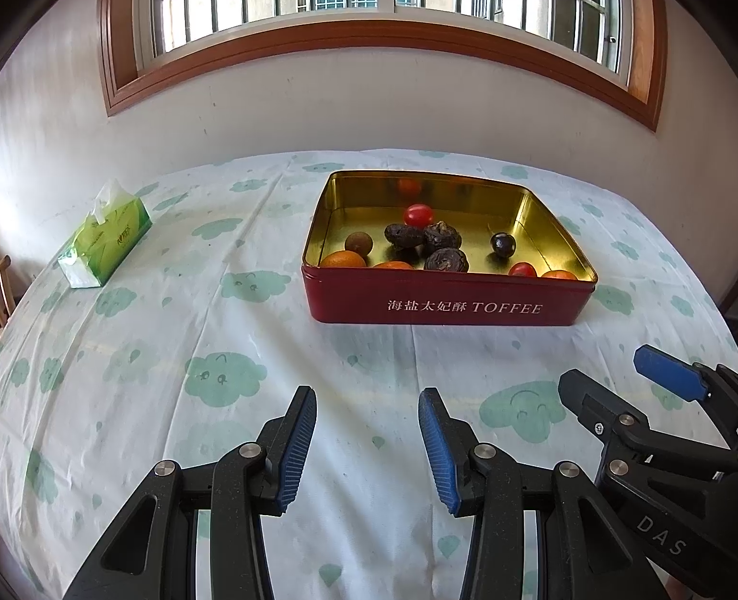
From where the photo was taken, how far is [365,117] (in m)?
0.565

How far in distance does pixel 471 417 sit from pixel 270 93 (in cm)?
70.3

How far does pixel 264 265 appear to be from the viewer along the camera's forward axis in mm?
270

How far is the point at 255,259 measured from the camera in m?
0.276

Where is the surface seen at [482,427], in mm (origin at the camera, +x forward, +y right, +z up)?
(161, 71, -78)

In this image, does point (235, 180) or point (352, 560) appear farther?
point (235, 180)

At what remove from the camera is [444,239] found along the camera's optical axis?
0.264 meters

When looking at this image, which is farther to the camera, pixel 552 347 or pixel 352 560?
pixel 552 347

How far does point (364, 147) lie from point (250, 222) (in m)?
0.407

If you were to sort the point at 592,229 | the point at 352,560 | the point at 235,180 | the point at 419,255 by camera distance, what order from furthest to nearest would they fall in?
the point at 235,180, the point at 592,229, the point at 419,255, the point at 352,560

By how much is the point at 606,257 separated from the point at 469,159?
11.97 inches

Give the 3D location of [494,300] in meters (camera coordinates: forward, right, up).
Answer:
(0.198, 0.090, 0.001)

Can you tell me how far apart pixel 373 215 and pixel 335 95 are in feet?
1.349

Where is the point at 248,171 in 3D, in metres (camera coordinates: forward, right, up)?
(0.457, -0.210, 0.230)

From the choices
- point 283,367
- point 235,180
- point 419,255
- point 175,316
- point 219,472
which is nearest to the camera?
point 219,472

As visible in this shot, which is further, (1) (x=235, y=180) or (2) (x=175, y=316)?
(1) (x=235, y=180)

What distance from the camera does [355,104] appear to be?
0.544 metres

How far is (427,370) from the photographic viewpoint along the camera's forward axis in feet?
0.630

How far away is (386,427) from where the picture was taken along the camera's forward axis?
0.163m

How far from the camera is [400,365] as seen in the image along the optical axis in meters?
0.194

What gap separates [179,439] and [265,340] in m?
0.097

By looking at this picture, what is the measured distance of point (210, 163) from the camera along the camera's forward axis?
62.7 cm

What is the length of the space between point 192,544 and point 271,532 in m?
0.092
